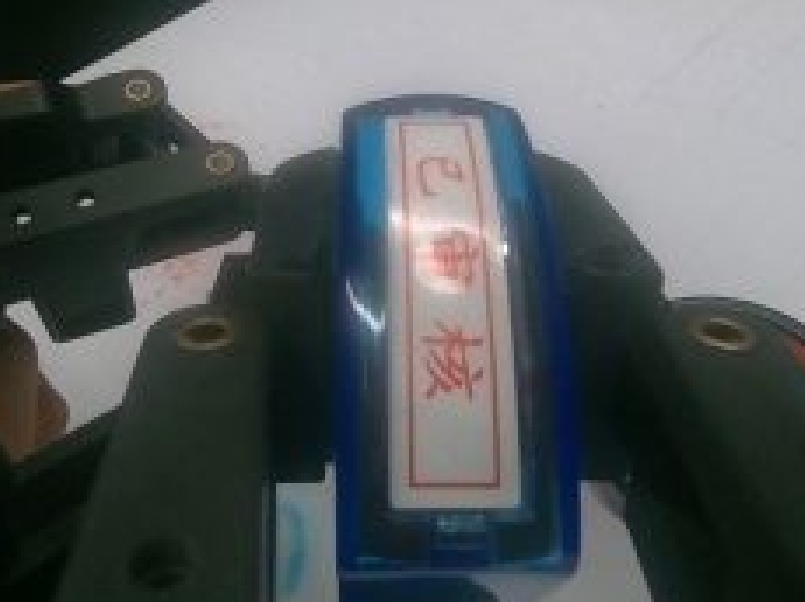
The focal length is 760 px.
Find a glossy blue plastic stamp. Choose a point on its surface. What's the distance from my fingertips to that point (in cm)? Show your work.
Where the fingertips would meet: pixel (419, 236), depth ≈ 11.2 cm
Glossy blue plastic stamp: pixel (456, 411), depth ≈ 7.4 cm
Forward = object depth - fingertip depth = 7.4 - 11.2 = -3.8 cm
Right of the fingertips ≈ 0.1 cm
Down from the fingertips ≈ 1.5 cm
Total distance = sqrt(forward^2 + right^2 + down^2) = sqrt((-3.8)^2 + 0.1^2 + 1.5^2) = 4.1 cm
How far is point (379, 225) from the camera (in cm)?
8.3
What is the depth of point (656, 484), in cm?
6.9
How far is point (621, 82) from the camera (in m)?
0.328
